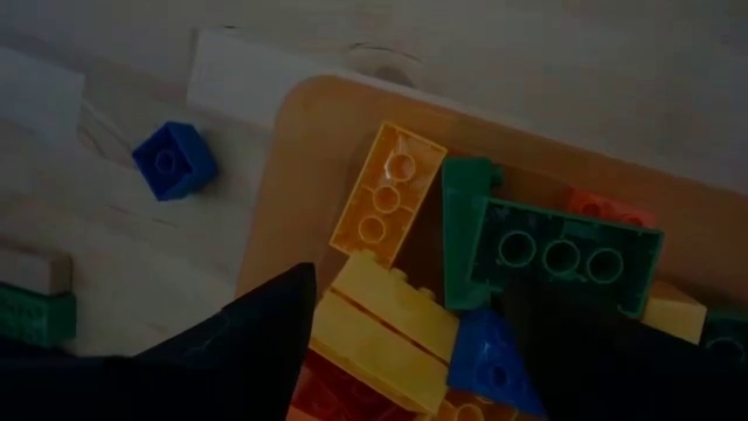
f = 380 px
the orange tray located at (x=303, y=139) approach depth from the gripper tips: 11 cm
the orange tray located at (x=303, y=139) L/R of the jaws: Left
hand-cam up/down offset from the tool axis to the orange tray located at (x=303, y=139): 2 cm up
